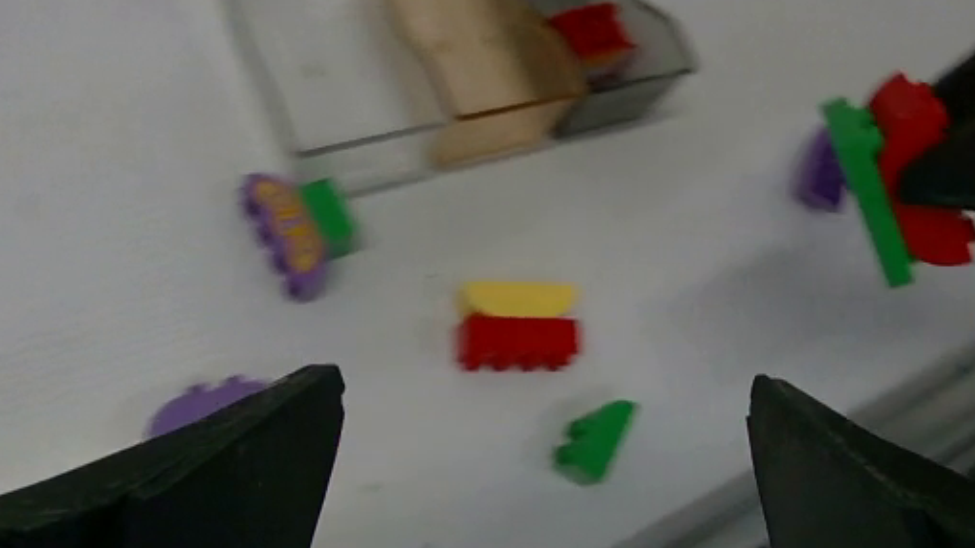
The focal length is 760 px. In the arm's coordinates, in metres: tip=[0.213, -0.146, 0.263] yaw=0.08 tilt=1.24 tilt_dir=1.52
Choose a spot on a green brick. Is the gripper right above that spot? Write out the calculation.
Green brick: at (330, 211)
Spot straight below the gripper: (370, 492)
Error right in the image ≈ -0.037 m
Error up in the image ≈ 0.131 m
Image right, in the arm's axes = (cos(yaw), sin(yaw)) = (cos(0.08), sin(0.08)) = (0.997, 0.080)
Image up, in the arm's axes = (-sin(yaw), cos(yaw)) = (-0.080, 0.997)
Move = error right · image right + error up · image up = -0.037 · (0.997, 0.080) + 0.131 · (-0.080, 0.997) = (-0.047, 0.128) m
New position = tip + move = (0.213, -0.146) + (-0.047, 0.128) = (0.166, -0.018) m
Length of the move = √((-0.047)² + 0.128²) = 0.136 m
Lined up (within 0.02 m)? 0.136 ≥ 0.02, so no
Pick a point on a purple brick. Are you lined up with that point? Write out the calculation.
Purple brick: at (820, 173)
Spot straight below the gripper: (370, 492)
Error right in the image ≈ 0.278 m
Error up in the image ≈ 0.224 m
Image right, in the arm's axes = (cos(yaw), sin(yaw)) = (cos(0.08), sin(0.08)) = (0.997, 0.080)
Image up, in the arm's axes = (-sin(yaw), cos(yaw)) = (-0.080, 0.997)
Move = error right · image right + error up · image up = 0.278 · (0.997, 0.080) + 0.224 · (-0.080, 0.997) = (0.259, 0.246) m
New position = tip + move = (0.213, -0.146) + (0.259, 0.246) = (0.472, 0.100) m
Length of the move = √(0.259² + 0.246²) = 0.357 m
Lined up (within 0.02 m)? 0.357 ≥ 0.02, so no
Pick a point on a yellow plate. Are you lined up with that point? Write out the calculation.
Yellow plate: at (491, 297)
Spot straight below the gripper: (370, 492)
Error right in the image ≈ 0.049 m
Error up in the image ≈ 0.099 m
Image right, in the arm's axes = (cos(yaw), sin(yaw)) = (cos(0.08), sin(0.08)) = (0.997, 0.080)
Image up, in the arm's axes = (-sin(yaw), cos(yaw)) = (-0.080, 0.997)
Move = error right · image right + error up · image up = 0.049 · (0.997, 0.080) + 0.099 · (-0.080, 0.997) = (0.041, 0.103) m
New position = tip + move = (0.213, -0.146) + (0.041, 0.103) = (0.254, -0.043) m
Length of the move = √(0.041² + 0.103²) = 0.111 m
Lined up (within 0.02 m)? 0.111 ≥ 0.02, so no
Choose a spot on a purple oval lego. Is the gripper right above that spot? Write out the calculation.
Purple oval lego: at (274, 205)
Spot straight below the gripper: (370, 492)
Error right in the image ≈ -0.062 m
Error up in the image ≈ 0.130 m
Image right, in the arm's axes = (cos(yaw), sin(yaw)) = (cos(0.08), sin(0.08)) = (0.997, 0.080)
Image up, in the arm's axes = (-sin(yaw), cos(yaw)) = (-0.080, 0.997)
Move = error right · image right + error up · image up = -0.062 · (0.997, 0.080) + 0.130 · (-0.080, 0.997) = (-0.072, 0.125) m
New position = tip + move = (0.213, -0.146) + (-0.072, 0.125) = (0.141, -0.021) m
Length of the move = √((-0.072)² + 0.125²) = 0.144 m
Lined up (within 0.02 m)? 0.144 ≥ 0.02, so no
